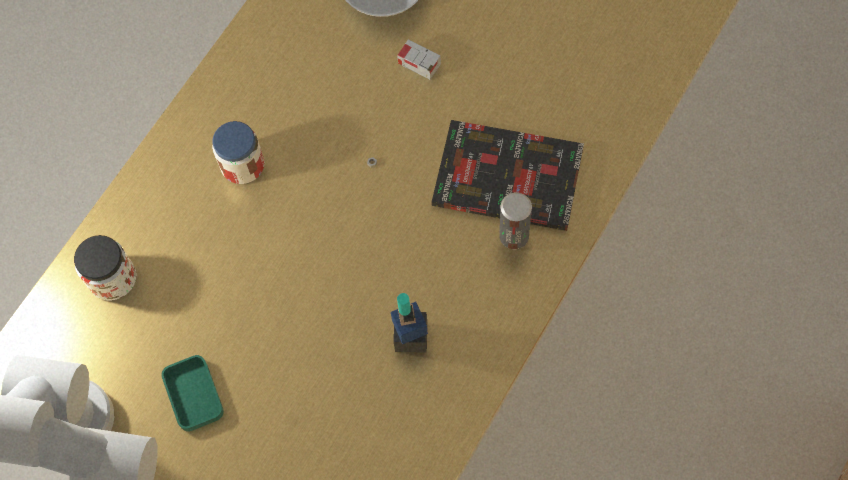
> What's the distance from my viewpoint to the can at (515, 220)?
2.23 m, roughly.
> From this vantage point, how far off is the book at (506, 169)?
2.40 m.
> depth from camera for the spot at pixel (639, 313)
The depth is 3.18 m.
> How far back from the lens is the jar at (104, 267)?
2.25 m or so.
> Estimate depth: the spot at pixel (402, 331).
I'd say 2.20 m.
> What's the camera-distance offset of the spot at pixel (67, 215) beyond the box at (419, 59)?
By about 0.86 m.
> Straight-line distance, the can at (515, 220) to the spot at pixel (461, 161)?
I get 0.22 m.
